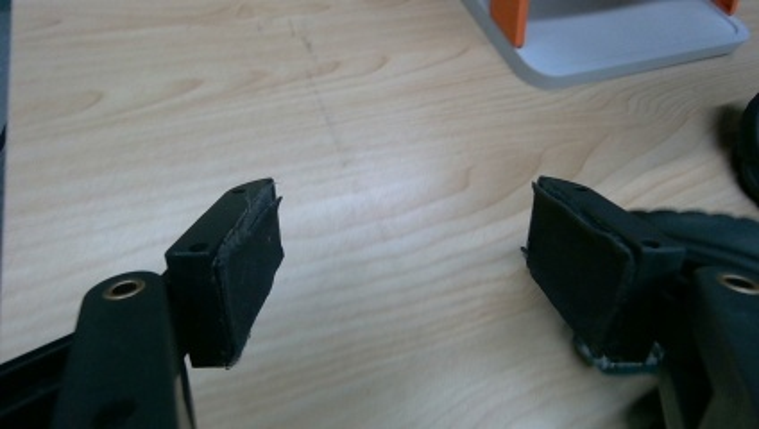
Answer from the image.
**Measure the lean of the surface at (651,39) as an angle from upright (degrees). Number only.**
89

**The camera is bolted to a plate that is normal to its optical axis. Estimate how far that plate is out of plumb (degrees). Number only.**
60

